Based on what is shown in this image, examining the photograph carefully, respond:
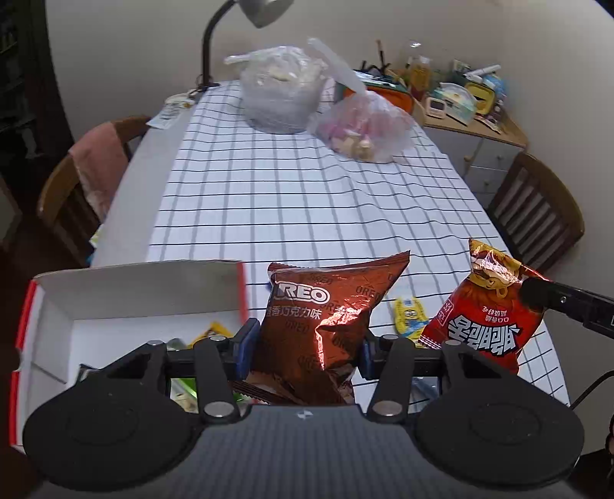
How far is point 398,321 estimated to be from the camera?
0.369m

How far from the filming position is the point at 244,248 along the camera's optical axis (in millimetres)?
430

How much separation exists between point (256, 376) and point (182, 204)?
1.403 feet

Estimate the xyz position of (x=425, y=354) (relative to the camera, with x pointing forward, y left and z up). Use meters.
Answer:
(0.088, -0.041, -0.034)

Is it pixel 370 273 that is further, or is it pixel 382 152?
pixel 382 152

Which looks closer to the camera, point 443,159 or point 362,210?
point 362,210

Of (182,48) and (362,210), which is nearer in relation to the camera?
(362,210)

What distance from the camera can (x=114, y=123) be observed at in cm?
60.3

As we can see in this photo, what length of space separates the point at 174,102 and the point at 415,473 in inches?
36.97

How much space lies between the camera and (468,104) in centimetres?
77.4

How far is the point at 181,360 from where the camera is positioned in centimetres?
8.7

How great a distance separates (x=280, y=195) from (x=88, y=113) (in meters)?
0.934

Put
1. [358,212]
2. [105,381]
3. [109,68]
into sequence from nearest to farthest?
1. [105,381]
2. [358,212]
3. [109,68]

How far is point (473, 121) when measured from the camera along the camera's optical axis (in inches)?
34.21

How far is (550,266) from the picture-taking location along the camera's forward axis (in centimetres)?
77.9

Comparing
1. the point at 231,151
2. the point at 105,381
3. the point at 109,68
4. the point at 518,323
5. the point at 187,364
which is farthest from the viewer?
the point at 109,68

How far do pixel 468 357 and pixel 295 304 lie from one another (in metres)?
0.073

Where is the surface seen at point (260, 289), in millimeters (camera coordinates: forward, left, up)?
(390, 59, -46)

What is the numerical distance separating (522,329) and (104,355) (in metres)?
0.449

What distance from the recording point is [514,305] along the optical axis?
16.0 cm

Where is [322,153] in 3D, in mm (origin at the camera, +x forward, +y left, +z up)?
(602, -40, 223)

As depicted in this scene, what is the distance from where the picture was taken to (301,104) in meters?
0.597

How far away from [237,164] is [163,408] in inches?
21.95
